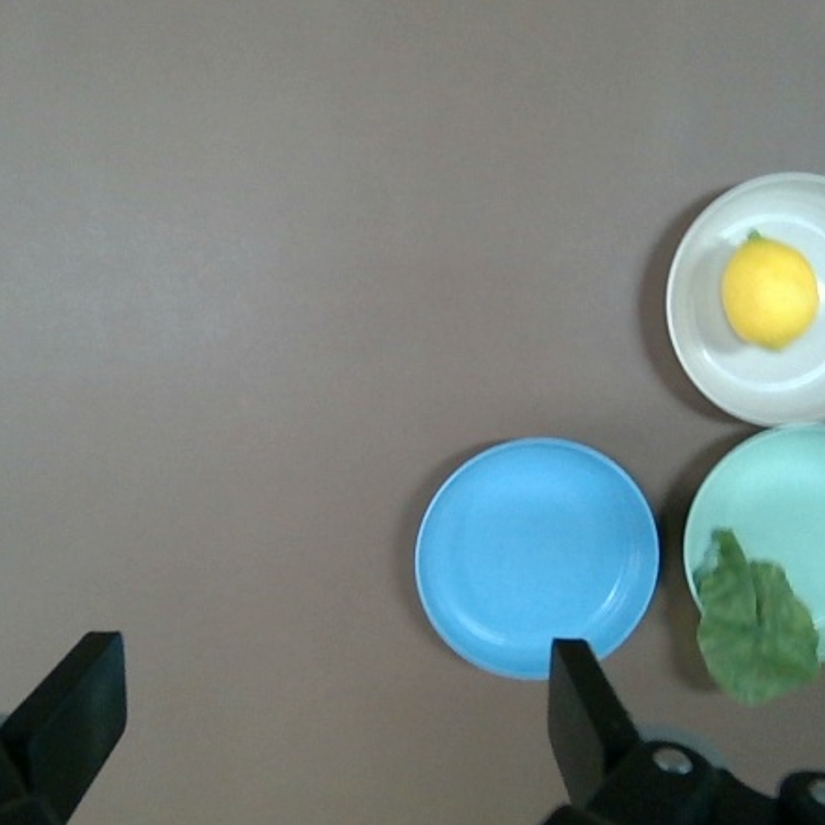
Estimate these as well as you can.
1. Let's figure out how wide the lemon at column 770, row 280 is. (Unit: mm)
About 72 mm.
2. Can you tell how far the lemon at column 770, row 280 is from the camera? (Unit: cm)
About 53.8 cm.
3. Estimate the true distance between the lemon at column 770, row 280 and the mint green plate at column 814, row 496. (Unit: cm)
About 19.3 cm.
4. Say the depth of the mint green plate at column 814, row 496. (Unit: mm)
About 597 mm.
